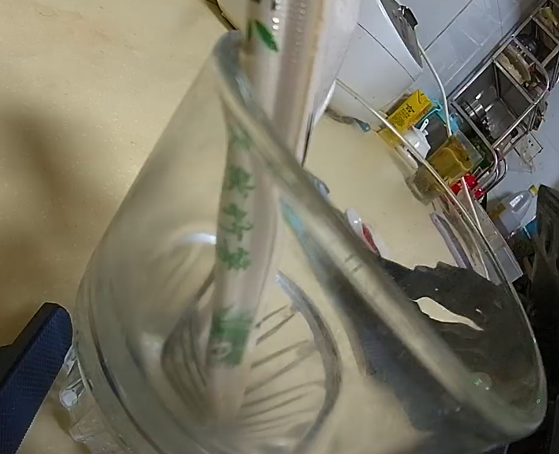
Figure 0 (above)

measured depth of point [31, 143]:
5.8in
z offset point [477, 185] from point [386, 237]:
20.6in
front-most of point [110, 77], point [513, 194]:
Point [110, 77]
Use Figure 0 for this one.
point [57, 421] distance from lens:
3.7in
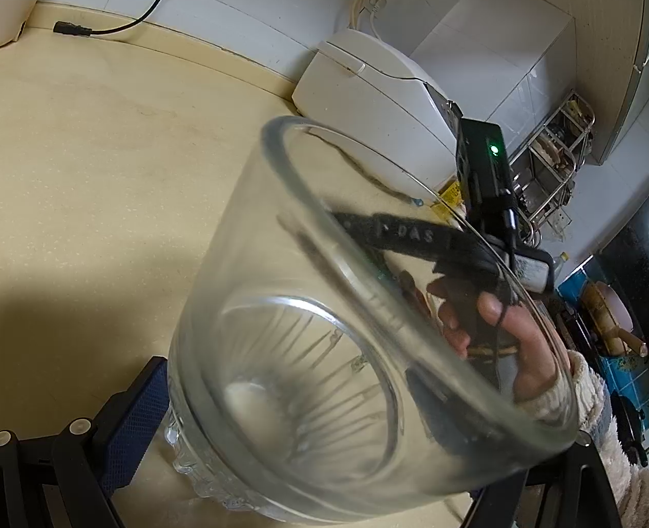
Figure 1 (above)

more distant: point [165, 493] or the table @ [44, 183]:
The table @ [44, 183]
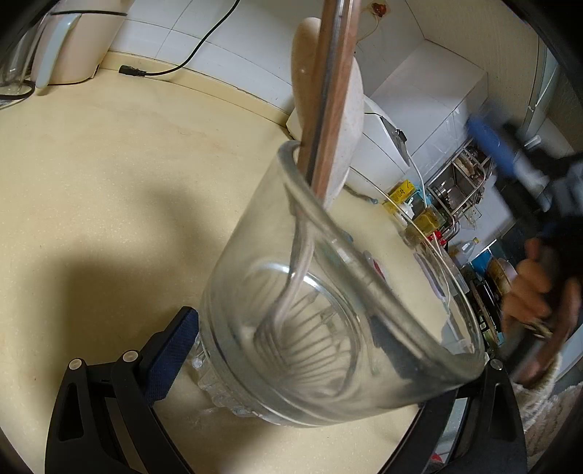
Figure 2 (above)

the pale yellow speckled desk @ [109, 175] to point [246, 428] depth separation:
1.8in
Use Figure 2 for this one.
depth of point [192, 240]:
6.3in
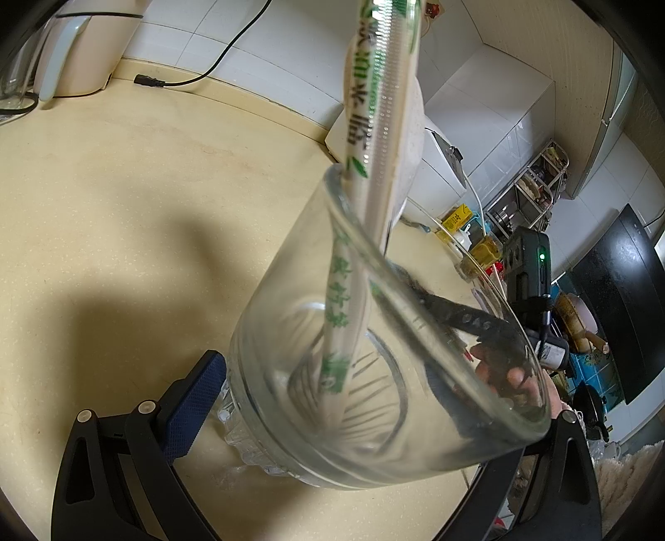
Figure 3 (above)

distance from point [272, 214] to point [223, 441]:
8.1in
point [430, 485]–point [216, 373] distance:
6.5in
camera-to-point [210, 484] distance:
3.0in
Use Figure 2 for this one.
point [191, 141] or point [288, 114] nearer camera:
Point [191, 141]
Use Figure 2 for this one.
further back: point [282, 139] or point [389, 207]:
Point [389, 207]
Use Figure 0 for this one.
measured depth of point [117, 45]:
10.3in
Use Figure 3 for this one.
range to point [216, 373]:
4.1in
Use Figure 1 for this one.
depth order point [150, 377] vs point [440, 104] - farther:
Point [440, 104]
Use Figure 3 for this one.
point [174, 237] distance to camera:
6.0in
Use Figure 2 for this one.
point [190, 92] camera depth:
14.9in
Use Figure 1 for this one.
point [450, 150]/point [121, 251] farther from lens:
Point [450, 150]
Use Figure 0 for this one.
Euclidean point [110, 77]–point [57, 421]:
8.7in
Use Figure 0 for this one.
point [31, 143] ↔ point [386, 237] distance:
13.1in
